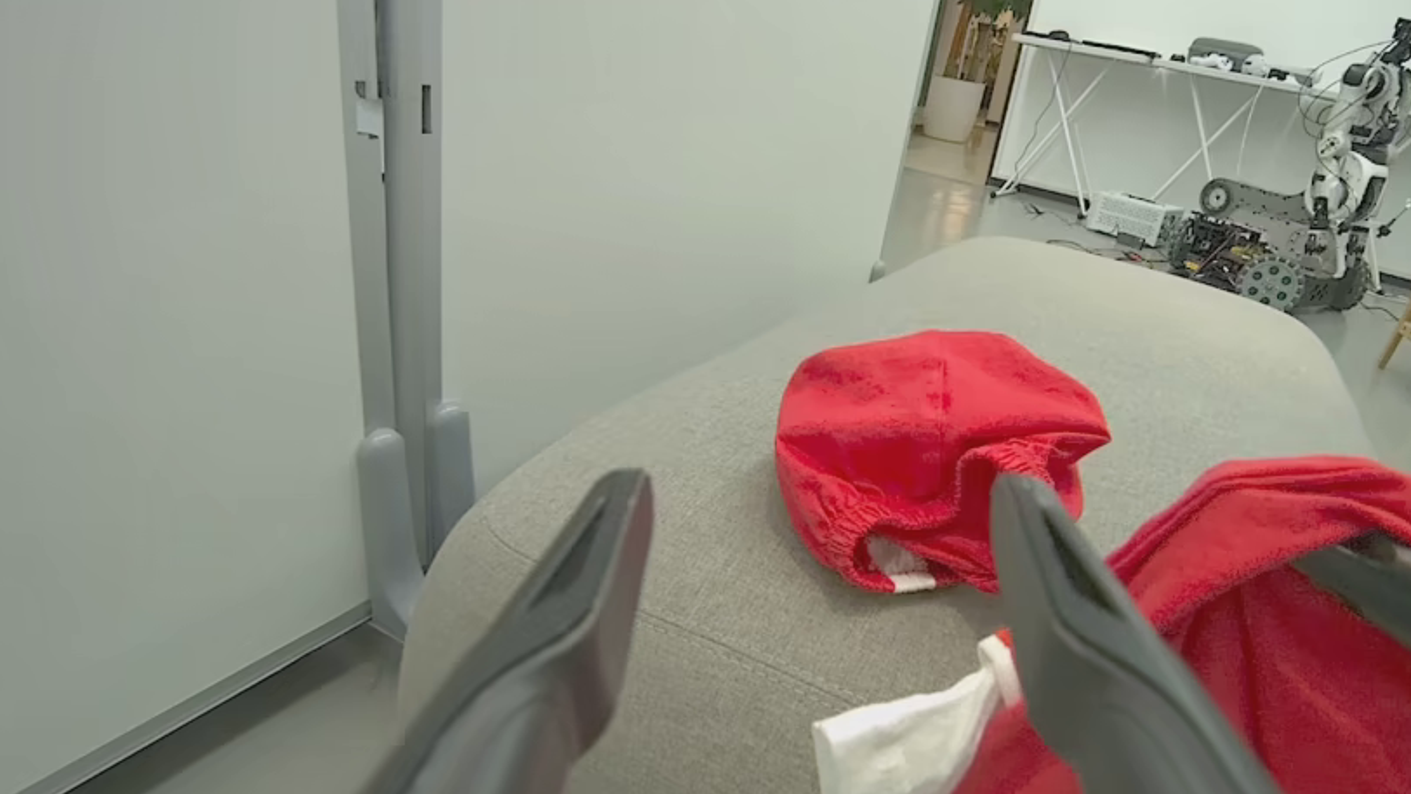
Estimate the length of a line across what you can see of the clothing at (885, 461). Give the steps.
Actual size ≈ 13.6 cm
Opposite edges: (777, 464), (1080, 458)
Apparent size = √((1080 − 777)² + (464 − 458)²) = 303 px
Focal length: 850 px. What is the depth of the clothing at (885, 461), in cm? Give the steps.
Distance = focal length × actual size / apparent size = 850 × 13.6 / 303 = 38.2 cm
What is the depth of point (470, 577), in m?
0.43
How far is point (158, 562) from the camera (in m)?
0.54
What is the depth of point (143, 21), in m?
0.44
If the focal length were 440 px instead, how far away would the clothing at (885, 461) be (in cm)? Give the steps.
Distance = focal length × actual size / apparent size = 440 × 13.6 / 303 = 19.7 cm
